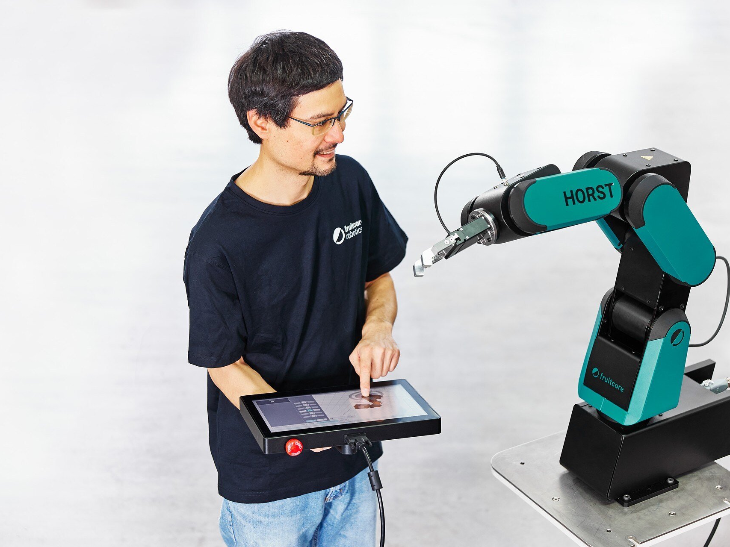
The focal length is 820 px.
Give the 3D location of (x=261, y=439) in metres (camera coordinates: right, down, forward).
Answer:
(-0.17, 0.27, 1.32)

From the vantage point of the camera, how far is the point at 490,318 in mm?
2744

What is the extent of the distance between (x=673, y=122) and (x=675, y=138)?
0.18ft

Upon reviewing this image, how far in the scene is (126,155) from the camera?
2527mm

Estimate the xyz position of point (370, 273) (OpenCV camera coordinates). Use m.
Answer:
(0.01, 0.00, 1.79)

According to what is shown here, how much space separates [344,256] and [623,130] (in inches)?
59.8

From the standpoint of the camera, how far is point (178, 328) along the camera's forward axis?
259 cm

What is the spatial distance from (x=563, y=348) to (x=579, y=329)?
8 centimetres

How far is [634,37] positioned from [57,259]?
2.00m

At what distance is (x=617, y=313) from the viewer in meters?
1.40

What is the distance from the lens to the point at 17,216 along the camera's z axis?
2.47 meters

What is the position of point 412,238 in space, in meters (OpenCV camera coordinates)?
(0.16, -0.12, 2.69)

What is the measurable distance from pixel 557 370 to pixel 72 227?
1619mm

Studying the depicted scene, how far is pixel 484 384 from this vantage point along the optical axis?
2729mm

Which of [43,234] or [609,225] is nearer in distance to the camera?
[609,225]

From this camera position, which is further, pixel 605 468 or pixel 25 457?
pixel 25 457

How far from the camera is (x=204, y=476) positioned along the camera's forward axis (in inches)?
103

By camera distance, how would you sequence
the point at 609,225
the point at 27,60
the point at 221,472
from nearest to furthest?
1. the point at 609,225
2. the point at 221,472
3. the point at 27,60

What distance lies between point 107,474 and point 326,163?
1.57 metres

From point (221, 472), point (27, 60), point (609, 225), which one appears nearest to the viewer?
point (609, 225)

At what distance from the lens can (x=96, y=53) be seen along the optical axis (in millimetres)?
2471

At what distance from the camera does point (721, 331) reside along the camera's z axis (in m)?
2.72

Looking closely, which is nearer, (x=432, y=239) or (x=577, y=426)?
(x=577, y=426)
